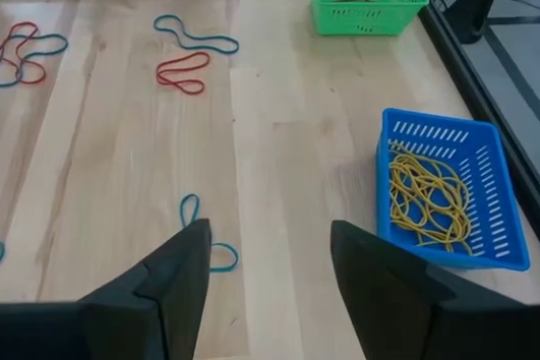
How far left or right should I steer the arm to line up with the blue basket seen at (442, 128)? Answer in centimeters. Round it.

The arm's lateral step to align the jaws with the blue basket seen at (442, 128) is 20 centimeters to the right.

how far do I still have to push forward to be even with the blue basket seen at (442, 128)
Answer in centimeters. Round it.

The approach-axis offset between the TCP and the blue basket seen at (442, 128) is 24 centimeters.

